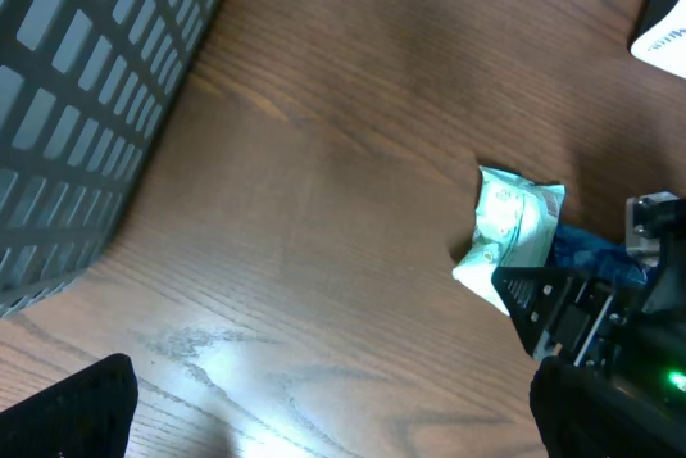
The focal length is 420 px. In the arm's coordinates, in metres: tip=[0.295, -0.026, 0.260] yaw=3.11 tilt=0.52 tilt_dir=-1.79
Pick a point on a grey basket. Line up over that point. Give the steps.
Grey basket: at (50, 75)
Going straight down, the gripper lands at: (295, 285)
Error right in the picture ≈ -0.111 m
Error up in the picture ≈ 0.104 m
Picture right, in the arm's axes = (cos(yaw), sin(yaw)) = (cos(3.11), sin(3.11)) = (-1.000, 0.032)
Picture up, in the arm's axes = (-sin(yaw), cos(yaw)) = (-0.032, -1.000)
Move = error right × picture right + error up × picture up = -0.111 × (-1.000, 0.032) + 0.104 × (-0.032, -1.000) = (0.108, -0.108) m
Target = tip + move = (0.295, -0.026) + (0.108, -0.108) = (0.403, -0.134) m
Length of the move = √(0.108² + (-0.108)²) = 0.153 m
Lined up before the move (within 0.02 m)? 0.153 ≥ 0.02, so no
